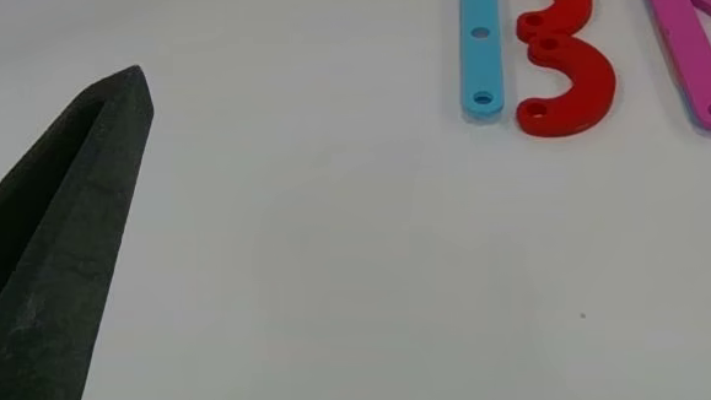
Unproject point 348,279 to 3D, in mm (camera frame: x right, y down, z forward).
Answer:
(-2, 31, 321)

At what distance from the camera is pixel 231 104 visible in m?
0.398

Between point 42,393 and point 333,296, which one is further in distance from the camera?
point 333,296

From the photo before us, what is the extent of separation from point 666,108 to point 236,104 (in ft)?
0.681

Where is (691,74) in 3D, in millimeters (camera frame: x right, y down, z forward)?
(158, -59, 359)

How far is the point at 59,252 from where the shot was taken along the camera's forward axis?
89 millimetres

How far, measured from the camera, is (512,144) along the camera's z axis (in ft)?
1.169

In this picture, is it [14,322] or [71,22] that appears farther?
[71,22]

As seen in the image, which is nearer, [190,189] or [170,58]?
[190,189]

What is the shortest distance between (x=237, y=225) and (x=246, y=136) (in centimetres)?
5.4

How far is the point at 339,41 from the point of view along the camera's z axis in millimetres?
420

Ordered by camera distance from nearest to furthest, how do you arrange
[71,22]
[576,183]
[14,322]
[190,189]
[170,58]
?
[14,322], [576,183], [190,189], [170,58], [71,22]

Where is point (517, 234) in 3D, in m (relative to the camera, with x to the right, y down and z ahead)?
(0.067, 0.014, 0.325)

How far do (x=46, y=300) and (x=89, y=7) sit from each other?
42.3cm

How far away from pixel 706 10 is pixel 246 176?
251 mm

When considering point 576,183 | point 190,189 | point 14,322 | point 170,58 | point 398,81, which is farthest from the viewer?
point 170,58

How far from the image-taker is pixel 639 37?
1.288 feet

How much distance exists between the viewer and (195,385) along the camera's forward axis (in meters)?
0.300

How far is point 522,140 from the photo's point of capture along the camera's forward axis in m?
0.358

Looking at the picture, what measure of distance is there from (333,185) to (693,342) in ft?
0.524

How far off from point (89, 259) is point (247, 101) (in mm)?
305

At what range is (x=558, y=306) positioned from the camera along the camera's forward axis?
300mm

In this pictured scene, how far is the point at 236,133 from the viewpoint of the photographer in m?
0.384
